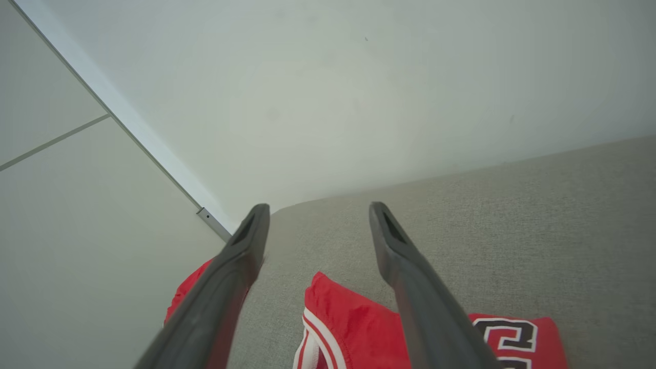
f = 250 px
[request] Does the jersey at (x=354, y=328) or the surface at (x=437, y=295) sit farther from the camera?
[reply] The jersey at (x=354, y=328).
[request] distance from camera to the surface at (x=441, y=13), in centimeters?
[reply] 38.0 cm.
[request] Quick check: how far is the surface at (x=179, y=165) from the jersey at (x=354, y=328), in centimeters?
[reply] 107.7 cm.
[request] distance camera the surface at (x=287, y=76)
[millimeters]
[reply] 578 mm.
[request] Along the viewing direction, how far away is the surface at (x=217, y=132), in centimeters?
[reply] 82.7 cm.
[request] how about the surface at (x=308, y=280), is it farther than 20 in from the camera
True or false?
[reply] False.
